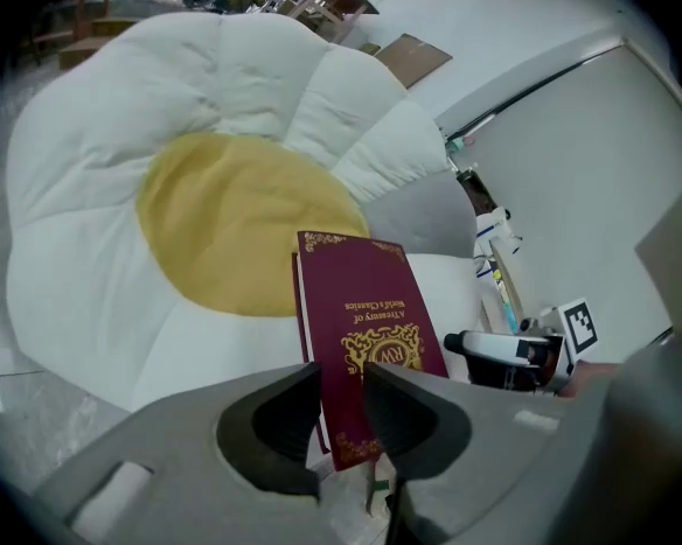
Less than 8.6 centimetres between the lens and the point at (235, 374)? No.
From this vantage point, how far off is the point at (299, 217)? Roughly 24.7 centimetres.
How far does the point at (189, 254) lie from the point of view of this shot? Roughly 15.1 centimetres.
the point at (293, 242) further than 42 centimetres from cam No.
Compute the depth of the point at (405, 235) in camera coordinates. Roughly 38.7 centimetres.
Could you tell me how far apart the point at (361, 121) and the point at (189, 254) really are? Roughly 45.8 centimetres.
